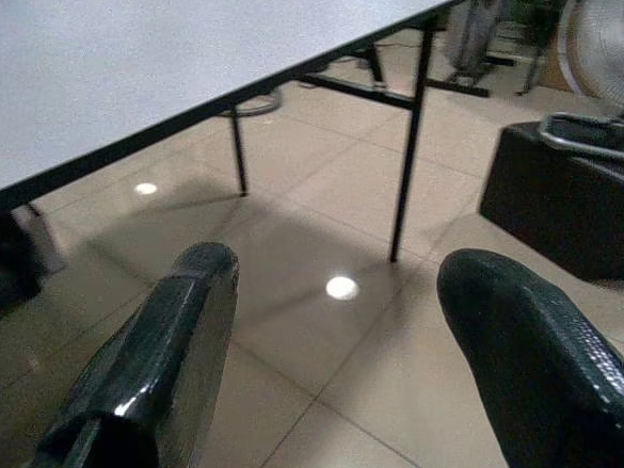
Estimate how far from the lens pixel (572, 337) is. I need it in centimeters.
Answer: 6.6 cm.
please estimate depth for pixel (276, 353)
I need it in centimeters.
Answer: 97.0 cm.
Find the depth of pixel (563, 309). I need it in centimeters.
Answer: 7.1 cm.
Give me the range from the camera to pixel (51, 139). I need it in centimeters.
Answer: 32.6 cm.
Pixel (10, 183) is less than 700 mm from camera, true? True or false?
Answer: True.
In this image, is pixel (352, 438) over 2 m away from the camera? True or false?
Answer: False.
